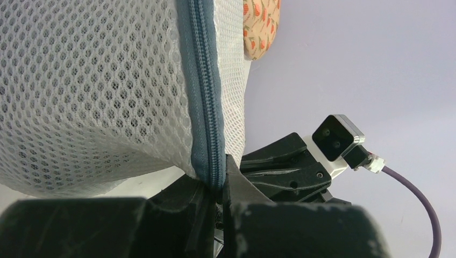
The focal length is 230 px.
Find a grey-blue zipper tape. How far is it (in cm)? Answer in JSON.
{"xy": [203, 27], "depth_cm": 7.8}
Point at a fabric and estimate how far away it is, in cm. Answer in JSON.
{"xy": [257, 28], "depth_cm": 51.6}
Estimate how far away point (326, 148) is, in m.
0.26
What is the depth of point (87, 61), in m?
0.09
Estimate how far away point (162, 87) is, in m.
0.09
